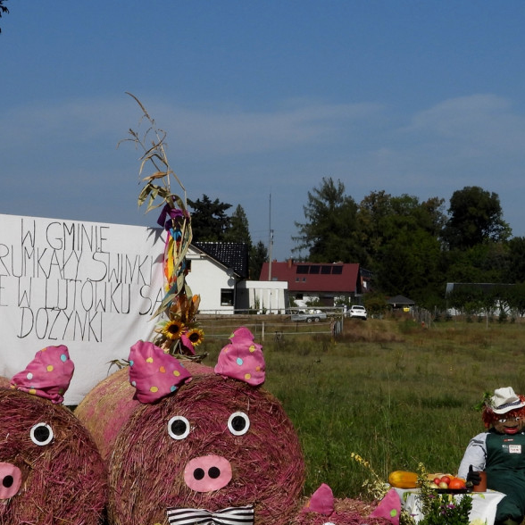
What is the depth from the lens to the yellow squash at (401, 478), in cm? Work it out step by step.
Edges: (388, 479), (418, 479)
True size across the view ≈ 22.4 cm
Apparent size = 418 - 388 = 30 px
Focal length ≈ 920 px
Distance from the camera = focal length * true size / apparent size = 920 * 22.4 / 30 = 686.9 cm
